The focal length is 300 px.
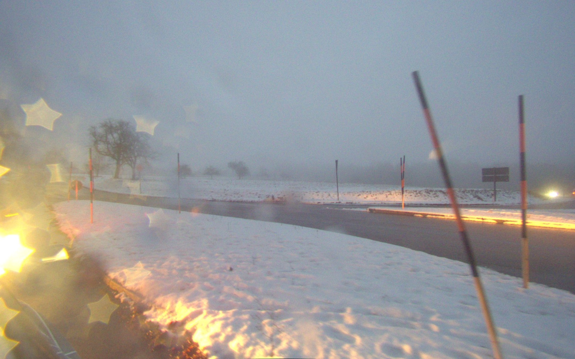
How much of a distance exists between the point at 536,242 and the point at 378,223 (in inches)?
158

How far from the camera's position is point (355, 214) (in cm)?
1243

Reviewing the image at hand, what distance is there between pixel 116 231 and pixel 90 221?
2430 millimetres

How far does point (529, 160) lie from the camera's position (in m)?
3.46

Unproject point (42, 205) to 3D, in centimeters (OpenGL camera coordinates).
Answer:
(-1404, -156, -1743)

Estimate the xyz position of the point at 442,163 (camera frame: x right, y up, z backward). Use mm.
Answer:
(1226, 109, -2296)

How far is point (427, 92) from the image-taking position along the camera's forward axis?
2.37m

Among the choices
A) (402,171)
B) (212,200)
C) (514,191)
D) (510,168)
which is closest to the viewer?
(402,171)

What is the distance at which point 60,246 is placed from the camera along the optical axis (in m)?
6.78

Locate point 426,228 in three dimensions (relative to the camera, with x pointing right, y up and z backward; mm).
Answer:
(4312, -1461, -8976)

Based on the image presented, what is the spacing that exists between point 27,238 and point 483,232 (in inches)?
489

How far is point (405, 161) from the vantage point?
1293 cm

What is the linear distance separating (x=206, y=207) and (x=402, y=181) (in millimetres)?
9864

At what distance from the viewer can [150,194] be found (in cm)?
3058

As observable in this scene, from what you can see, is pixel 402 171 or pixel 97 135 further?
pixel 97 135

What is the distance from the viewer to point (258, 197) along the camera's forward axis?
79.0 ft

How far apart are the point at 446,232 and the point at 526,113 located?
5.62 m

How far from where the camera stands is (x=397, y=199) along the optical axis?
75.9ft

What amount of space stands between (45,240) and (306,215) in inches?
322

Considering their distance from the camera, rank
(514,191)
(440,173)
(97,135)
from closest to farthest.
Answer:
(440,173) → (514,191) → (97,135)

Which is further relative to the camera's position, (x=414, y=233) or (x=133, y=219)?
(x=133, y=219)

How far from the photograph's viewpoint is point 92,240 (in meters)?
6.99

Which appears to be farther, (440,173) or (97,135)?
(97,135)
